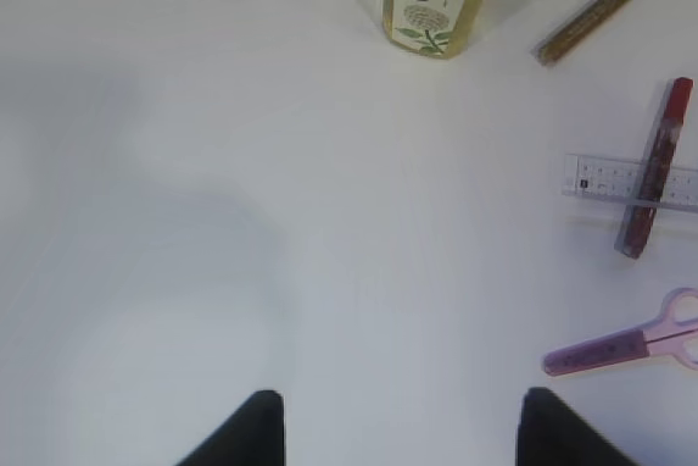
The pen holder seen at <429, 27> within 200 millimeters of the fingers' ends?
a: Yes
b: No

b

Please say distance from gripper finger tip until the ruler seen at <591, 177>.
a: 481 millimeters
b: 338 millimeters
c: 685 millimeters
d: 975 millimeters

b

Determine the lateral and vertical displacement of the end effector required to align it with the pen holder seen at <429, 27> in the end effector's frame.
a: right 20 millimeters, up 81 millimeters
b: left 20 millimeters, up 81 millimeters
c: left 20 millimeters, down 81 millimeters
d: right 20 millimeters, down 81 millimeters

a

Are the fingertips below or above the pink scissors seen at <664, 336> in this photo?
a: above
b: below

b

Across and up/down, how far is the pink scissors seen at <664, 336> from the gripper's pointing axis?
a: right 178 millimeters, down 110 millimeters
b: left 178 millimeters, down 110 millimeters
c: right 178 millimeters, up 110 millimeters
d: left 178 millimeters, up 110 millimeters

a

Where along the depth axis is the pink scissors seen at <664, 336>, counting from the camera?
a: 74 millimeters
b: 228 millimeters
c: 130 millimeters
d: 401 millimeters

d

